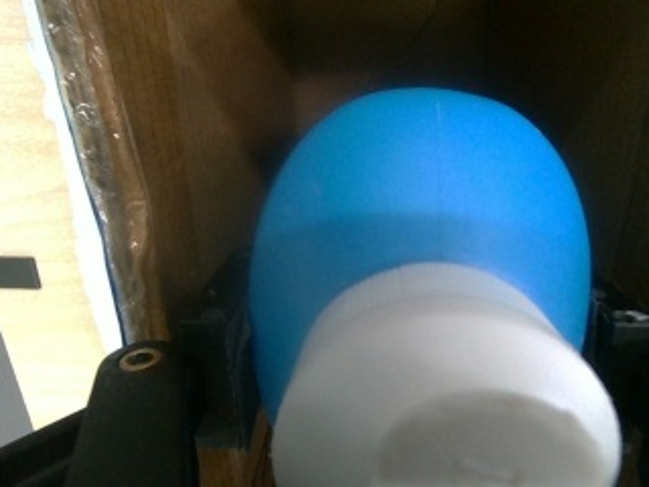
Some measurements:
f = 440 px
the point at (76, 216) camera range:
0.263 m.
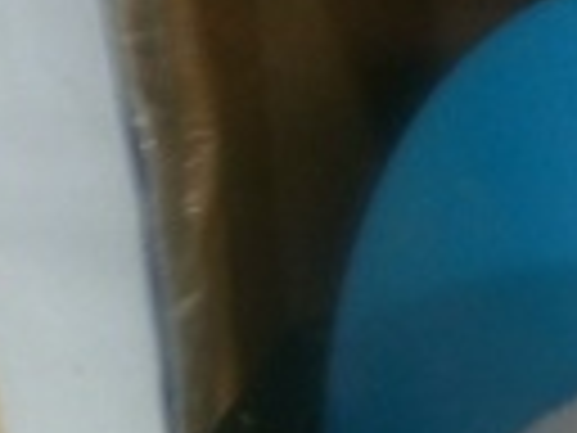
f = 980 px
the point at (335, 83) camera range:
0.132 m.
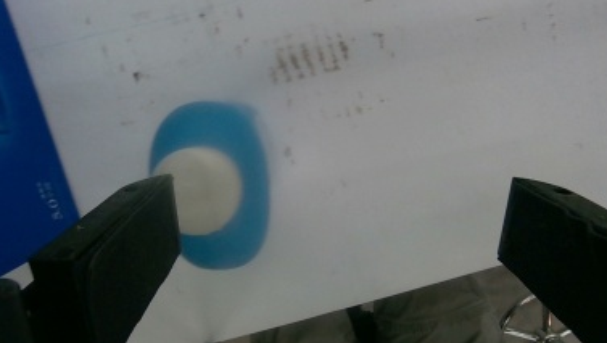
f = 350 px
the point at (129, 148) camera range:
0.303 m.
